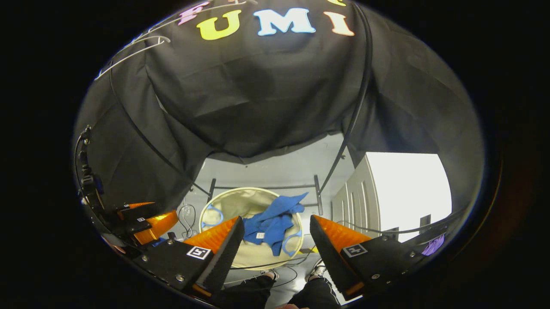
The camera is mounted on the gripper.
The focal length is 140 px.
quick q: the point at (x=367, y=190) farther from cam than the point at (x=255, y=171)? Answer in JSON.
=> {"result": false}
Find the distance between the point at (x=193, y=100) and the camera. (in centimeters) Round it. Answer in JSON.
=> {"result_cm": 71}
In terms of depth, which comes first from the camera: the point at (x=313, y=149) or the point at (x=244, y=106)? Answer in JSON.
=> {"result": "point at (x=244, y=106)"}
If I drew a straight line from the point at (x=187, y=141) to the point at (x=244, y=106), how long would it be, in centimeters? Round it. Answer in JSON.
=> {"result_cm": 59}
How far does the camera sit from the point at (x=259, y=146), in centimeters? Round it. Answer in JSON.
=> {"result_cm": 107}
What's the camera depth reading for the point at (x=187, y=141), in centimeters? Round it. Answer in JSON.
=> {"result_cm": 95}
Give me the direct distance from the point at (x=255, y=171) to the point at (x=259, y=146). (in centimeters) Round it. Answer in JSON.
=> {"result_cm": 25}
